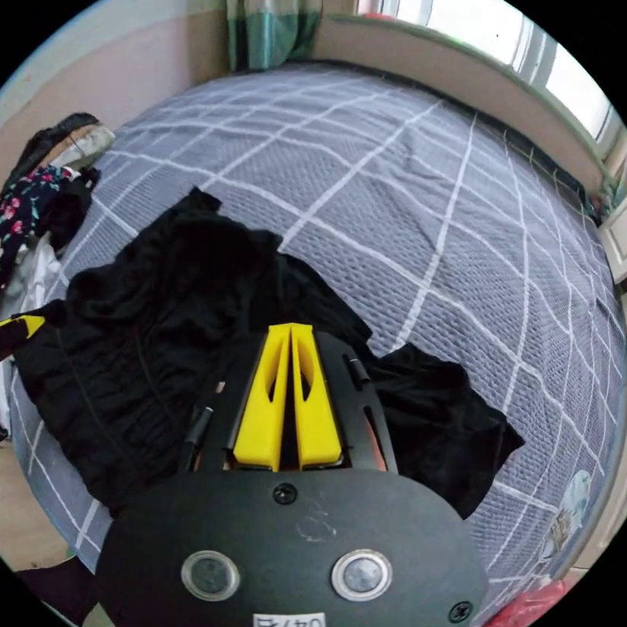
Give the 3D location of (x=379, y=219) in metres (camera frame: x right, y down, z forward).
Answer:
(0.083, -0.118, 0.248)

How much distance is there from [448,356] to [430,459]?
0.323 feet

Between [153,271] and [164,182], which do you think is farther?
[164,182]

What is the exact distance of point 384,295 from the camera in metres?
0.21

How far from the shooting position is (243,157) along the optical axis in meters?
0.27

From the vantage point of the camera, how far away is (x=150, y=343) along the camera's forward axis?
0.15 meters

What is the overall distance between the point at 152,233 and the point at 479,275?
0.40 m

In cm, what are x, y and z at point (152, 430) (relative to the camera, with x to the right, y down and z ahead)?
(-12.8, 9.2, 12.3)

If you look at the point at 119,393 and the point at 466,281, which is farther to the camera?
the point at 466,281

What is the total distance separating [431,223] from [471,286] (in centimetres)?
9.8

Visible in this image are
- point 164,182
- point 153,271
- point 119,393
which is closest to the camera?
point 119,393

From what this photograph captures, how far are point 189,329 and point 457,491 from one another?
0.885 feet

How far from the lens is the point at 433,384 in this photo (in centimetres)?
16.4

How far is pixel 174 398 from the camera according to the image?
0.445 feet

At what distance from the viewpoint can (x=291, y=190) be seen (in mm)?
250

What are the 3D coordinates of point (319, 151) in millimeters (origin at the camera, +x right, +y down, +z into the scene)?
(13, -256, 286)

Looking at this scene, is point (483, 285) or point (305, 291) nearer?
point (305, 291)

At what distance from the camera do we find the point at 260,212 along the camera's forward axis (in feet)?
0.76

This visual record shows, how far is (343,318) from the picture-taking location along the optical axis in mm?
185

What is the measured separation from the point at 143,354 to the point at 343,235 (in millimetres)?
235

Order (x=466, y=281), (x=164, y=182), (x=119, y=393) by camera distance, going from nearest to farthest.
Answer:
(x=119, y=393) < (x=466, y=281) < (x=164, y=182)

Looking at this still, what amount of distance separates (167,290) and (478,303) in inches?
12.95

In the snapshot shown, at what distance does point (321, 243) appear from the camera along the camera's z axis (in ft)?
0.74
